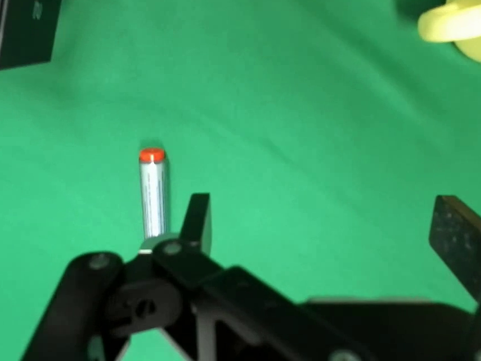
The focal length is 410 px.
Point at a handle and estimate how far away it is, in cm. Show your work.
Pixel: (449, 23)
Edges: (463, 7), (467, 38)
Span in pixels = √((467 − 463)² + (38 − 7)²) = 31 px
Actual span ≈ 1.7 cm
Distance from the camera = focal length × actual span ÷ span in pixels = 410 × 1.7 ÷ 31 = 22.5 cm
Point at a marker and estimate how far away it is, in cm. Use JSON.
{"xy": [153, 172], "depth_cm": 29.8}
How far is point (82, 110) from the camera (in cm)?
28.7
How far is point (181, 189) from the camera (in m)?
0.313
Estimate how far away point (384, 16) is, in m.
0.287
